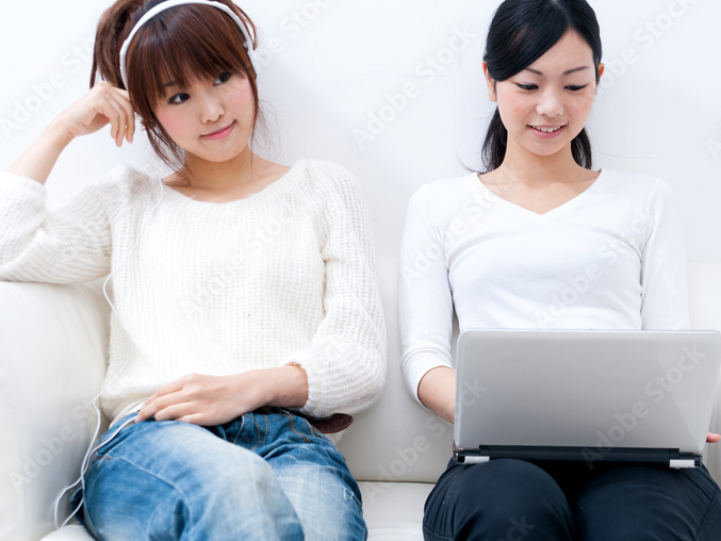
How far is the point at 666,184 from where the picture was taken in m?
1.46

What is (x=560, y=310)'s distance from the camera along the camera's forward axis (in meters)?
1.35

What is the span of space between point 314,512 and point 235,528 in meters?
0.16

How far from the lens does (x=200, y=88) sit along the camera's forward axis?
1.30 m

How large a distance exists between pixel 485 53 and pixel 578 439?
2.35 ft

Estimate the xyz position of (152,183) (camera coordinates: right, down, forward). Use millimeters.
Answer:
(-380, -159, 1448)

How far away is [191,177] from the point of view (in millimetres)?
1453

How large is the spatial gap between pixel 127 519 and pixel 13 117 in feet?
3.09

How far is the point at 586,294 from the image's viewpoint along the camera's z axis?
1.35 meters

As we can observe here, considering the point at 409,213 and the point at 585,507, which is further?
the point at 409,213

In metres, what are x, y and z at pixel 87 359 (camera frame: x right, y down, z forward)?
(-0.45, 0.15, 1.31)

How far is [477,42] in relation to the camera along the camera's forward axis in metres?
1.58

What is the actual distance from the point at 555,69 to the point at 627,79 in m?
0.33

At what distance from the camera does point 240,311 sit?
130cm

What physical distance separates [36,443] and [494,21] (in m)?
1.01

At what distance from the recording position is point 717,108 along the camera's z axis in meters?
1.59

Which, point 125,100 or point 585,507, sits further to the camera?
point 125,100

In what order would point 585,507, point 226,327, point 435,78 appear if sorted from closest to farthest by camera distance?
point 585,507 → point 226,327 → point 435,78

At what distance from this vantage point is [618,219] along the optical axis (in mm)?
1398

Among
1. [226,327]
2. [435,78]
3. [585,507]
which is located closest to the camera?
[585,507]

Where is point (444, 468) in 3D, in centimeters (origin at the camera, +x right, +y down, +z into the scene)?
(15, 36, 145)

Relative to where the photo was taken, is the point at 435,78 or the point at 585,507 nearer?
the point at 585,507

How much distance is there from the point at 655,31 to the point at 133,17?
988mm
